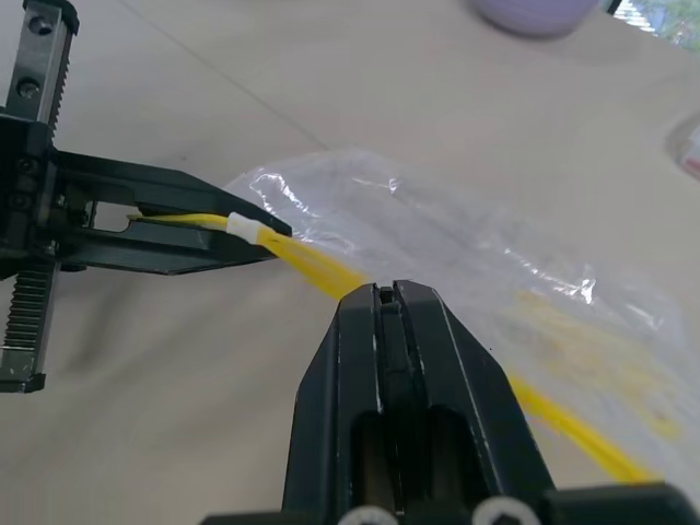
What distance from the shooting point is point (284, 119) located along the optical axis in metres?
0.29

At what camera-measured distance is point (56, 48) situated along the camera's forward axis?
0.13m

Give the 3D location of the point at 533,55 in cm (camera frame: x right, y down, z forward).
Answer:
(17.2, -18.8, 38.7)

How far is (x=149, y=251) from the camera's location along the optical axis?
15.3cm

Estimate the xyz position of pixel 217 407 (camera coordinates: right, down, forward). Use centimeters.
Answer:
(-5.2, 6.0, 17.7)

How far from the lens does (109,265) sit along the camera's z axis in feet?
0.49

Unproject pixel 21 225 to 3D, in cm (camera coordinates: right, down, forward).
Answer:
(-9.6, -1.1, 12.7)

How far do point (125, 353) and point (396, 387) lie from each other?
0.16 m

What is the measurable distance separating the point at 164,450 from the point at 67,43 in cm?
14.9

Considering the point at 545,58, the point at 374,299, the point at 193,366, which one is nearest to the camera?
the point at 374,299

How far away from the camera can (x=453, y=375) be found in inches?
2.49

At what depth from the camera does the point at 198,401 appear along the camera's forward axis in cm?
17.7

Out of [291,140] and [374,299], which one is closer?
[374,299]

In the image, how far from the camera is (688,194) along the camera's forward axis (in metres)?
0.30

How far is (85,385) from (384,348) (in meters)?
0.16

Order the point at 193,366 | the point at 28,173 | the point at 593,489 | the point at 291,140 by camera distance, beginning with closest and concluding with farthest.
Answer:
the point at 593,489, the point at 28,173, the point at 193,366, the point at 291,140

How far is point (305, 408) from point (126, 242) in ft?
0.38

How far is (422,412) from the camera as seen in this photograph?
6.2 centimetres

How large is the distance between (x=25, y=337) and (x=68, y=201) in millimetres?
46

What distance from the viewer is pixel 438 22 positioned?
0.41m

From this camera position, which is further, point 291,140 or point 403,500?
point 291,140

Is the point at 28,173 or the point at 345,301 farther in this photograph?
the point at 28,173

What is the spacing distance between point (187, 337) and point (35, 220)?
0.08 m
